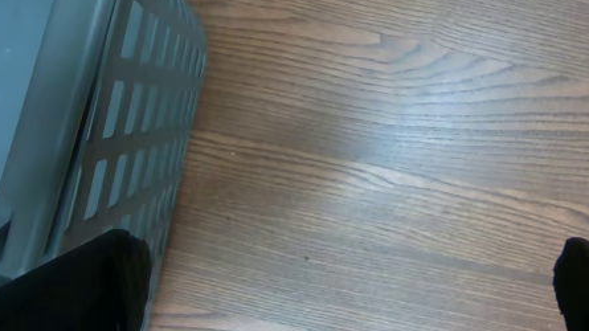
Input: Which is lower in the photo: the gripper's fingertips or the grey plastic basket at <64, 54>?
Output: The gripper's fingertips are lower in the photo.
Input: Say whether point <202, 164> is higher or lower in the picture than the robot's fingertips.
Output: Point <202, 164> is higher in the picture.
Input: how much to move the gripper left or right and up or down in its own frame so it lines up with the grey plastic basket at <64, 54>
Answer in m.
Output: It's 0.076m to the left and 0.033m up in the gripper's frame.
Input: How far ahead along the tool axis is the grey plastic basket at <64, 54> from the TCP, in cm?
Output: 3.9cm forward.
